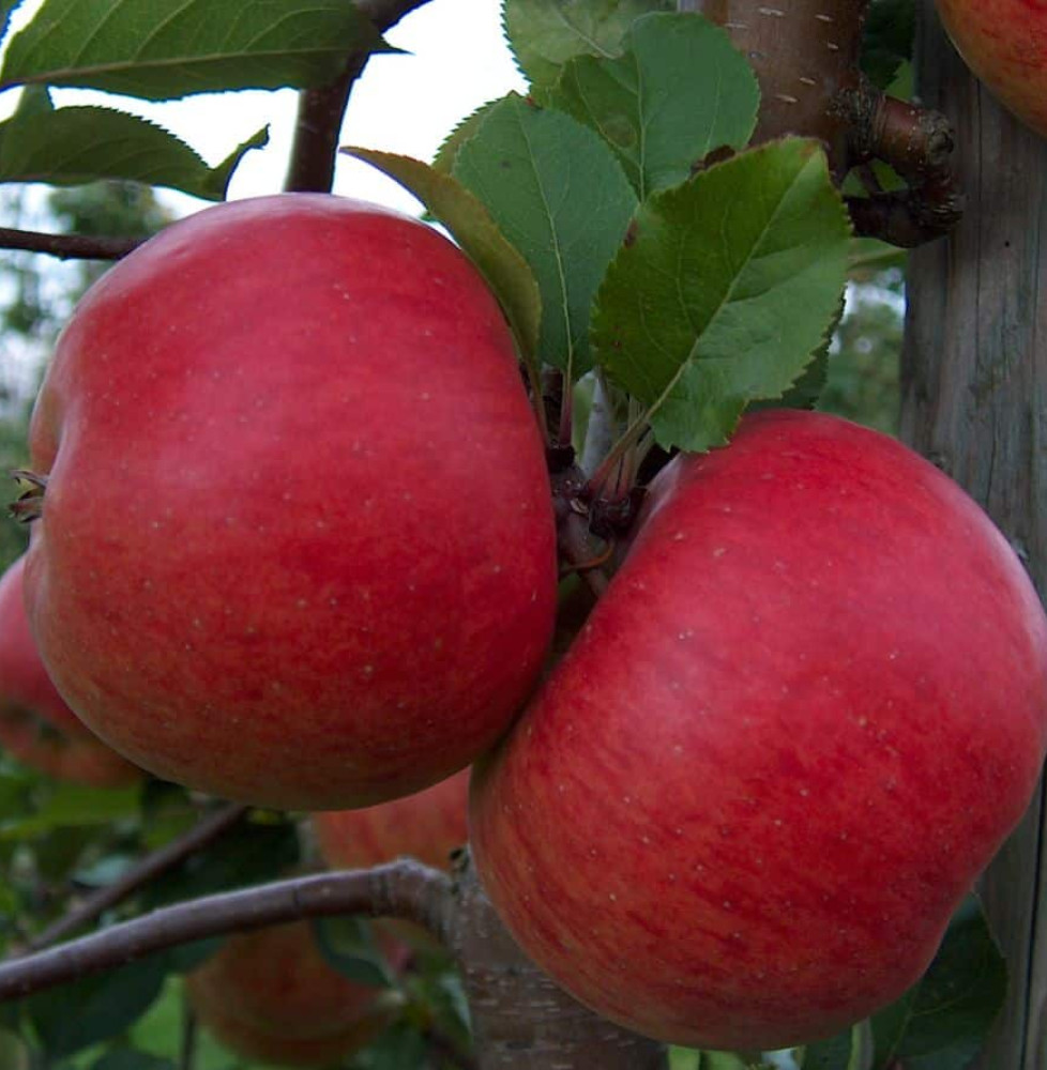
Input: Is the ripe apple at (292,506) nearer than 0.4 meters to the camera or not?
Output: Yes
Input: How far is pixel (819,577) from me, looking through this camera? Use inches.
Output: It's about 10.8 inches away.
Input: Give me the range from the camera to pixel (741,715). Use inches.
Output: I'd estimate 10.6 inches.
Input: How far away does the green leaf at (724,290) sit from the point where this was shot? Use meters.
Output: It's about 0.285 meters away.
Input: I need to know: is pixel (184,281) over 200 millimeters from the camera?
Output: Yes
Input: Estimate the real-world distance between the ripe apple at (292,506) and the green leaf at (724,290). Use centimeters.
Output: Somewhere around 6.8 centimeters.
